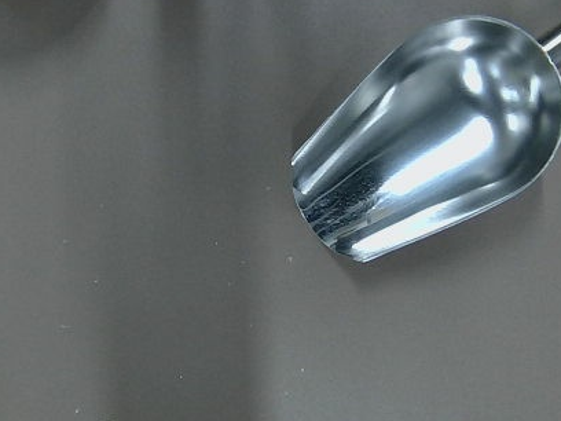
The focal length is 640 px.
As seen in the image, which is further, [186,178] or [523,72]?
[186,178]

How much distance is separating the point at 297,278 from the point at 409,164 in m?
0.09

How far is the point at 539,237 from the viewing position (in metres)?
0.35

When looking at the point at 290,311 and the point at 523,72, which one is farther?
the point at 290,311

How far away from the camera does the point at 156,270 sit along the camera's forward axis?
367 mm

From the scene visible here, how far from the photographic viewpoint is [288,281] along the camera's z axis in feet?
1.19

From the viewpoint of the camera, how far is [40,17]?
1.255 ft

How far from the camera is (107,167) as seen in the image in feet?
1.23

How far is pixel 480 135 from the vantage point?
0.34 meters

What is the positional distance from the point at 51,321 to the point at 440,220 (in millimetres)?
230

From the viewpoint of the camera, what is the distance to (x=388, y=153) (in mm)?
350

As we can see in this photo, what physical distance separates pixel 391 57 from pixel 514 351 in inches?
6.84

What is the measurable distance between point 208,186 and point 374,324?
0.12 metres

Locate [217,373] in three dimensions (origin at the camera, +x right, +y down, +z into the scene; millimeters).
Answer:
(-36, 93, 360)

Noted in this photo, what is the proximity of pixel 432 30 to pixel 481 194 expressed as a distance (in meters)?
0.09

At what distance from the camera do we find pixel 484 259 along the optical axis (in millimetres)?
354

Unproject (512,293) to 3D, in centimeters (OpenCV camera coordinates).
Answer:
(12.8, 4.6, 35.1)

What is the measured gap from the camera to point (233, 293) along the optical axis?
1.190ft

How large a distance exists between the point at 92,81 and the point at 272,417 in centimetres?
22.2

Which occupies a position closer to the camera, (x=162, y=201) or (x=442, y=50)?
(x=442, y=50)

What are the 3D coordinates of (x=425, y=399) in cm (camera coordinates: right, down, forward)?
(8.0, 10.5, 35.1)
